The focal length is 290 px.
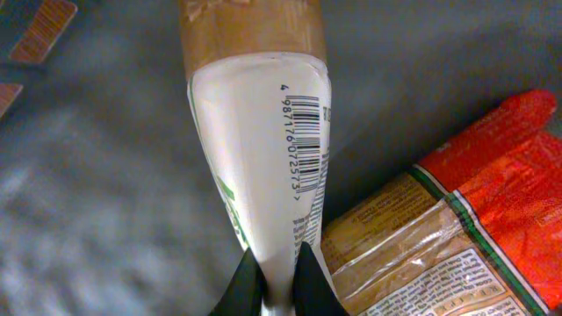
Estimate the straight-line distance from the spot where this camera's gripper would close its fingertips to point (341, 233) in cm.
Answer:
4.1

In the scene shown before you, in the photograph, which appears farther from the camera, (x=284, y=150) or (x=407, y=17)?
(x=407, y=17)

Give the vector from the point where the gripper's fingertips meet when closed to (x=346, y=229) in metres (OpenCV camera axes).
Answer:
(0.029, -0.003, 0.030)

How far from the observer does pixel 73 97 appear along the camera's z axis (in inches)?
4.86

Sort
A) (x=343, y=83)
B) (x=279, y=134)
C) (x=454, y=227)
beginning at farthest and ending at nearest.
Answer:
(x=343, y=83), (x=454, y=227), (x=279, y=134)

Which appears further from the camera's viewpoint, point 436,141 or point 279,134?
point 436,141

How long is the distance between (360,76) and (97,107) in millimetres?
118

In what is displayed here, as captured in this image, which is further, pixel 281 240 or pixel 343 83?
pixel 343 83

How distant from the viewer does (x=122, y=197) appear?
5.47 inches

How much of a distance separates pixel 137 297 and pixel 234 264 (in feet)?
0.189

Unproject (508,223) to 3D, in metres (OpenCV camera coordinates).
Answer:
(0.081, 0.023, 0.100)

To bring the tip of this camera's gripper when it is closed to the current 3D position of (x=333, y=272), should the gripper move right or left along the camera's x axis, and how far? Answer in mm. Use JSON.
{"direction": "right", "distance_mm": 23}

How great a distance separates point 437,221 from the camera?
0.348 feet

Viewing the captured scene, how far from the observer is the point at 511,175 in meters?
0.101

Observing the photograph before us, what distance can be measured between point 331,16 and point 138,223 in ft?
0.440

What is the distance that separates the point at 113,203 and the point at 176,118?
54 mm

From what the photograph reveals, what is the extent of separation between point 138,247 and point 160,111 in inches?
2.86

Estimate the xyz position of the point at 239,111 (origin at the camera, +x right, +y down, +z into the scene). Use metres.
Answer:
(-0.012, -0.013, 0.080)

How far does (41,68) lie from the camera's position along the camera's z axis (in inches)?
4.32

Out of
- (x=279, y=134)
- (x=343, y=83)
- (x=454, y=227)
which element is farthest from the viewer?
(x=343, y=83)

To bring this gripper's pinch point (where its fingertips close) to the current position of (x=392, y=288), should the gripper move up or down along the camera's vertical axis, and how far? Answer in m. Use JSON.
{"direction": "down", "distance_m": 0.017}

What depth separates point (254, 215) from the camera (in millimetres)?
81

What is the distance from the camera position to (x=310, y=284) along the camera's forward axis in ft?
0.227

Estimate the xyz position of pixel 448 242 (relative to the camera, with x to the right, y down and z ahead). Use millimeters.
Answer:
(62, 31, 106)

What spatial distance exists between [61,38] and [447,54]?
15.9 centimetres

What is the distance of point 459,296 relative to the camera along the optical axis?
0.352 feet

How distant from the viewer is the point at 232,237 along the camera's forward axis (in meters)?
0.146
